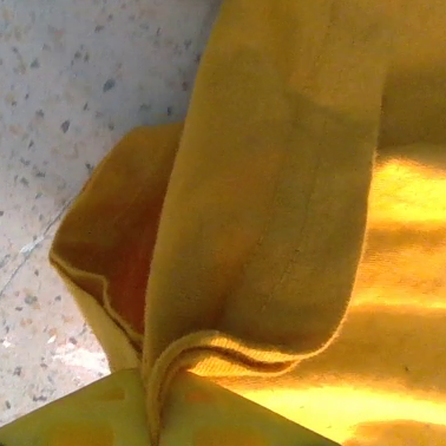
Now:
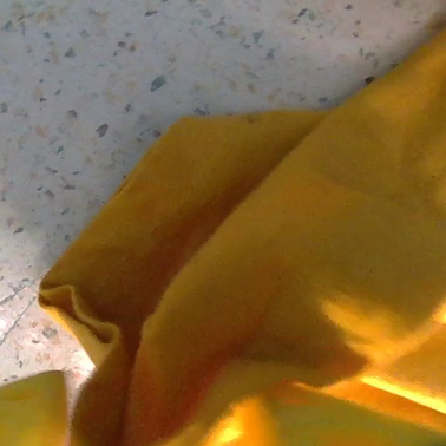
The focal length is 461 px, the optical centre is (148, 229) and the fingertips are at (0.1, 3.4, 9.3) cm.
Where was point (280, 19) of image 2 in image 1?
[204, 29]
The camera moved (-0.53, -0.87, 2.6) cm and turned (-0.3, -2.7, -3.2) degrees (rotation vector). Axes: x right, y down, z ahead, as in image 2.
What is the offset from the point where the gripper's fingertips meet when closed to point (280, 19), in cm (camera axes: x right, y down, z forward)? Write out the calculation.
In image 1: (204, 29)
Lens distortion: small
With the camera's turn undone = (204, 29) rotated by (0.3, 2.7, 3.2) degrees = (238, 29)
Shift in x = 238 - 280 = -42 px
Pixels from centre = 238 - 148 = 90 px
Depth = (focal length * move right - pixels from centre * move ahead) / shift = (461 * (-0.53) - 90 * 2.6) / (-42) = (-244.33 - 234) / (-42) = -478.33 / (-42) = 11.4 cm
Right of the camera = (x - centre x) * depth / focal length = (280 - 148) * 11.4 / 461 = 3.3 cm
Down from the camera = (y - centre y) * depth / focal length = (19 - 229) * 11.4 / 461 = -5.2 cm
From the fingertips = (right, down, depth) - fingertips = (3.3, -5.2, 11.4) - (0.1, 3.4, 9.3) = (3.2, -8.6, 2.1) cm
Between the fingers? no
